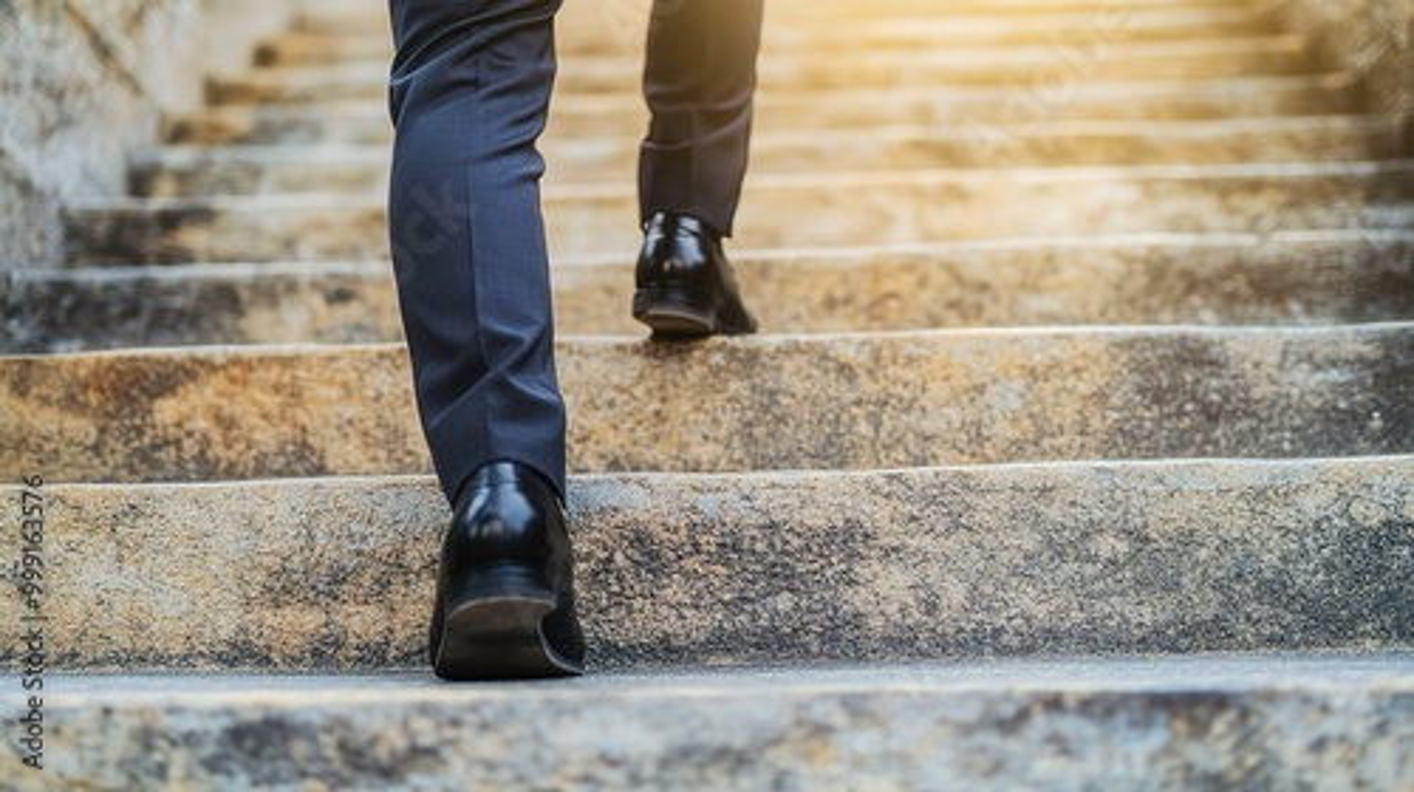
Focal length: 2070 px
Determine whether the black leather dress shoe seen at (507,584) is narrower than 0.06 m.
nope
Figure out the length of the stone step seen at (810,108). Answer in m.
~1.75 m
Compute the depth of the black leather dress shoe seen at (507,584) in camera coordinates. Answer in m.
~1.35 m
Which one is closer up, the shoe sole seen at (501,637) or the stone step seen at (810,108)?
the shoe sole
